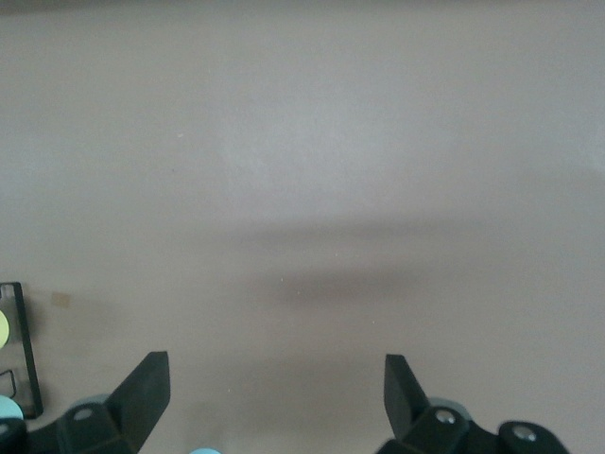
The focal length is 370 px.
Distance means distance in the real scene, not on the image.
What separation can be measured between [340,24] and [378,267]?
1.155 feet

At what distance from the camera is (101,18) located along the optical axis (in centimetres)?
51.8

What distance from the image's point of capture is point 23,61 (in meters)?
0.529

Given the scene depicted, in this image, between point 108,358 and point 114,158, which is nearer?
point 114,158

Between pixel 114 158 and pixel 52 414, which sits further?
pixel 52 414

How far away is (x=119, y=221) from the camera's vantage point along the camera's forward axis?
555 millimetres

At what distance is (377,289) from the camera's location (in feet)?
1.821

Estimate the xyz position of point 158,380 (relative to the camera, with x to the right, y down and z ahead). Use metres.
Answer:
(-0.056, 0.058, 0.139)

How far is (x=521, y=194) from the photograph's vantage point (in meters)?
0.530

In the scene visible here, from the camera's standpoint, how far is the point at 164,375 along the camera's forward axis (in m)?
0.143

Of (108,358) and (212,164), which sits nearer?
(212,164)

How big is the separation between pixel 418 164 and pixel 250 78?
0.890 feet

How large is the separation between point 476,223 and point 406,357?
0.230 meters

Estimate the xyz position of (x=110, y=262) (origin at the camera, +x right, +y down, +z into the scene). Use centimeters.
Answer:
(-30.2, 5.3, 56.4)

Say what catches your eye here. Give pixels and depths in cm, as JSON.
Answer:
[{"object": "holder", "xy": [20, 350], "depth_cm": 58.6}]

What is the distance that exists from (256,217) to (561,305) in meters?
0.480

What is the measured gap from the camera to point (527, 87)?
51.1 cm

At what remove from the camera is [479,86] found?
0.513 metres
